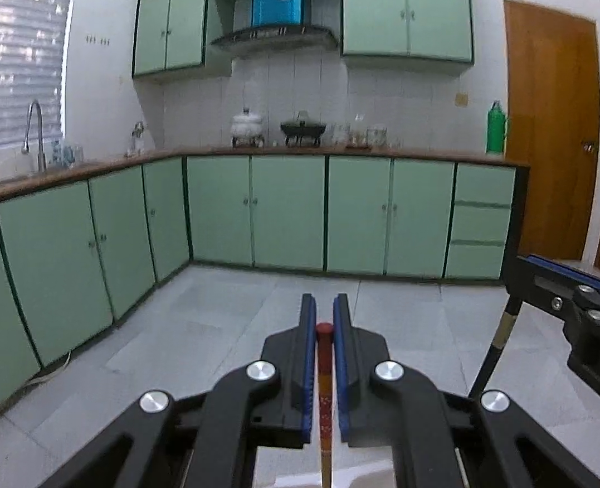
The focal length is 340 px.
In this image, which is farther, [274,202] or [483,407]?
[274,202]

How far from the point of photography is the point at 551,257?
7.256 ft

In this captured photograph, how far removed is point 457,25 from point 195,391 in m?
2.230

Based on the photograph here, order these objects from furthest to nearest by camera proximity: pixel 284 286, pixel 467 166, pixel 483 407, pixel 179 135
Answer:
pixel 179 135 > pixel 284 286 > pixel 467 166 > pixel 483 407

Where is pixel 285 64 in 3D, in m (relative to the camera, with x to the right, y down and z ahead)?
(-0.122, -1.300, 2.250)

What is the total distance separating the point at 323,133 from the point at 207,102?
1.034 meters

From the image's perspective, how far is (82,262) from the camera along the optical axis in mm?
1278

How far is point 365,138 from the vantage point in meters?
1.941

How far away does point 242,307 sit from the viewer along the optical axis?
1.779m

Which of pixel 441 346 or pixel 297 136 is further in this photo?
pixel 297 136

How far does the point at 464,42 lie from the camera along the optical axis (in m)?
1.536

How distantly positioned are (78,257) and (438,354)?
1.605m

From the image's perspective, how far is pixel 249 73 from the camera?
2330mm

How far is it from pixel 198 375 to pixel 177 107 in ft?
7.108

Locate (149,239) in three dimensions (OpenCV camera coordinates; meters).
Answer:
(-0.847, -0.016, 1.797)

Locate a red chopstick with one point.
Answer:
(323,415)

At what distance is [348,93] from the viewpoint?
2.216 metres

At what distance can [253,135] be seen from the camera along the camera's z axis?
2.150 m
